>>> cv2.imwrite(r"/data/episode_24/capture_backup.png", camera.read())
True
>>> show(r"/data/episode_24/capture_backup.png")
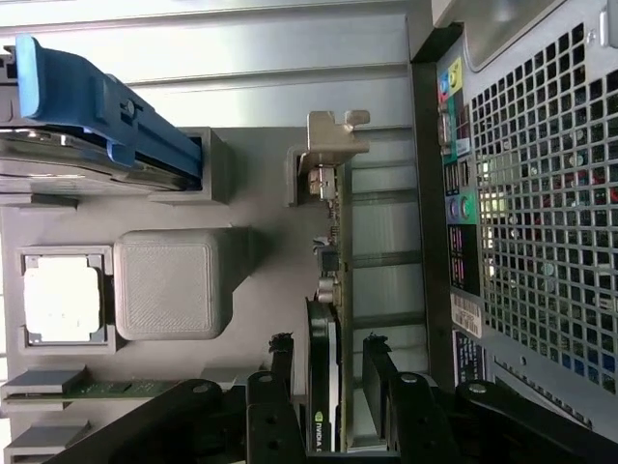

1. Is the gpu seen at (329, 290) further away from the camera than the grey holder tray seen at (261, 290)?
no
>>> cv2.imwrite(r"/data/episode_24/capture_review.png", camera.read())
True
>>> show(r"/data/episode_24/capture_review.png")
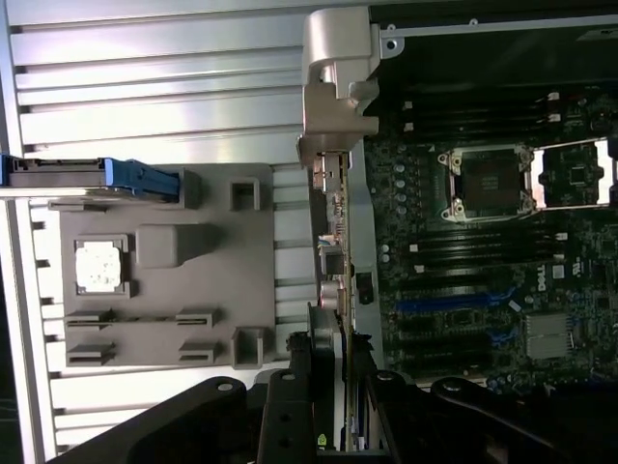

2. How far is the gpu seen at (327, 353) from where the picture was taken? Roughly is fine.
5 inches
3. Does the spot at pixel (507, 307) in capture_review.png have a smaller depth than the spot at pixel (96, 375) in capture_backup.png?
no
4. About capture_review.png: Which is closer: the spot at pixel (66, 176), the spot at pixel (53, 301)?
the spot at pixel (66, 176)
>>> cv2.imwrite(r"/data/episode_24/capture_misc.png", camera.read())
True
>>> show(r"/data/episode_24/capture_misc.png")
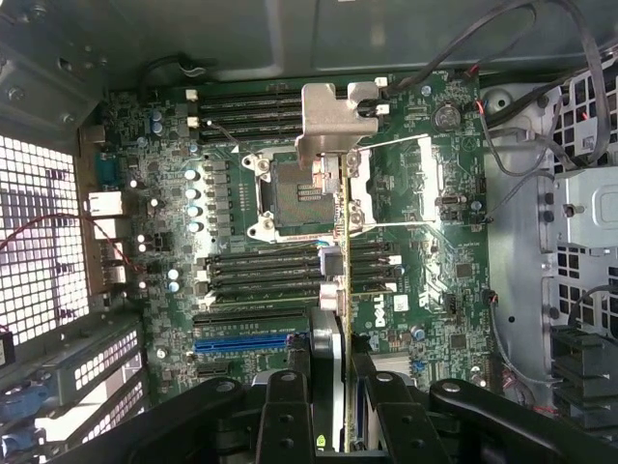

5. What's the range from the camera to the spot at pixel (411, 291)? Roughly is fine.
12 inches
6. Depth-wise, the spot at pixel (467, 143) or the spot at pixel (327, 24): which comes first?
the spot at pixel (327, 24)
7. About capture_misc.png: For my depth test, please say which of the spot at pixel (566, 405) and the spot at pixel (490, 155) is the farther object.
the spot at pixel (490, 155)
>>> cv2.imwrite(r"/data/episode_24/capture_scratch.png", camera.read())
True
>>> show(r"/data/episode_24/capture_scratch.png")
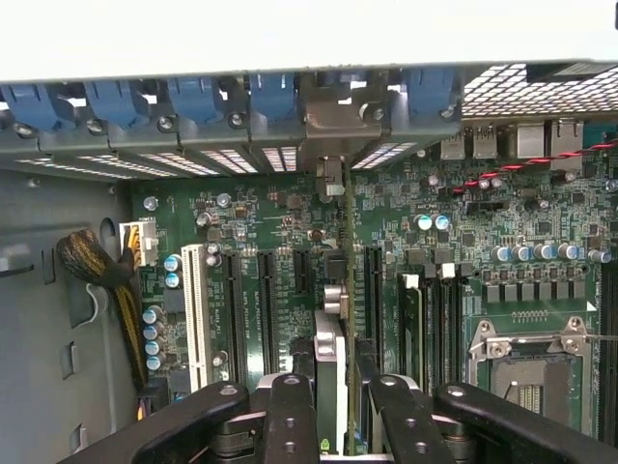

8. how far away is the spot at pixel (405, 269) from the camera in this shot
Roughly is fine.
9 inches
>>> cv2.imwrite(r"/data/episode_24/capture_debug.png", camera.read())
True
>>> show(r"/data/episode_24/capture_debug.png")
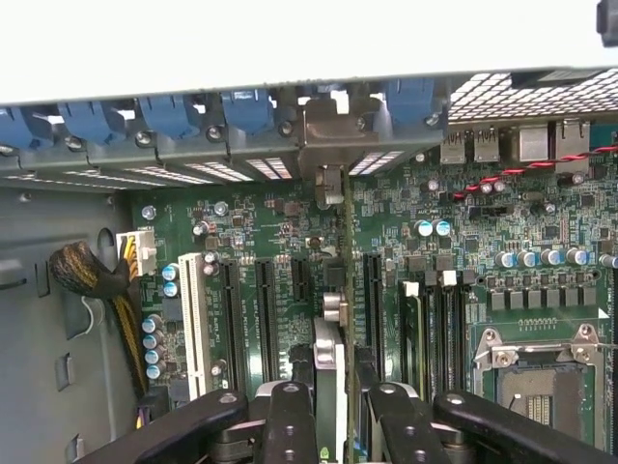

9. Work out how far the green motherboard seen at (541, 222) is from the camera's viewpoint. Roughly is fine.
8 inches
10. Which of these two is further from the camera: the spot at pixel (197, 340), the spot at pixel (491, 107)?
the spot at pixel (197, 340)
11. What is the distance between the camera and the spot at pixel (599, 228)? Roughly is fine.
8 inches
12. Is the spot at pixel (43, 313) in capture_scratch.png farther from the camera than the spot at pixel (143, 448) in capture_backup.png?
yes
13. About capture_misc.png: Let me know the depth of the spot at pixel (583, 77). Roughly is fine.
11 inches
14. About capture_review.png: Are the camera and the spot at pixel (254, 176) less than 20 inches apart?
yes
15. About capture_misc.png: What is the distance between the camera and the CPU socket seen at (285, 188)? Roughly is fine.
12 inches
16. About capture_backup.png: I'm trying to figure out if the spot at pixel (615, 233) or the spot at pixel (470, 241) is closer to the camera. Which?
the spot at pixel (615, 233)
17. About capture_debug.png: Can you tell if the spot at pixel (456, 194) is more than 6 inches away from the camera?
yes
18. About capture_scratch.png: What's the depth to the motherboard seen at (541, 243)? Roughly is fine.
9 inches
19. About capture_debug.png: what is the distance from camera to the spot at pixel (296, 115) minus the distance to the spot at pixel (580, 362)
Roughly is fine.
-4 inches
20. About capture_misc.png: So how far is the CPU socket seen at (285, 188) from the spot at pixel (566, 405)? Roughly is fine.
10 inches
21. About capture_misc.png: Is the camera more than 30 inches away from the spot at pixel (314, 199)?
no
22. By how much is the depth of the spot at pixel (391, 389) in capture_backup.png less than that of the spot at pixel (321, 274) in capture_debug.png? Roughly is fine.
5 inches
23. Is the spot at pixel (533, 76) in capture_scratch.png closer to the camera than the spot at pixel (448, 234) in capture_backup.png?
yes
